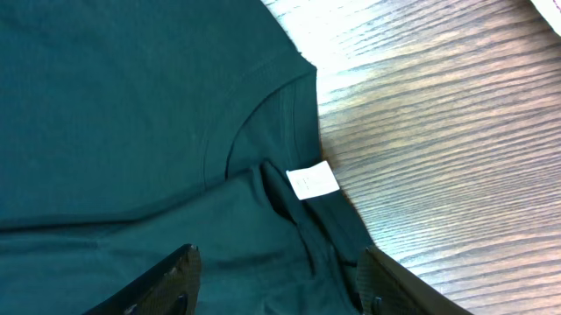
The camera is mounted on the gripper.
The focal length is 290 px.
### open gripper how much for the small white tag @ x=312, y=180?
2.4 centimetres

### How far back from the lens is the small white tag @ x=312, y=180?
22.9 centimetres

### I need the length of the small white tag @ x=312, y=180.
3.4 centimetres

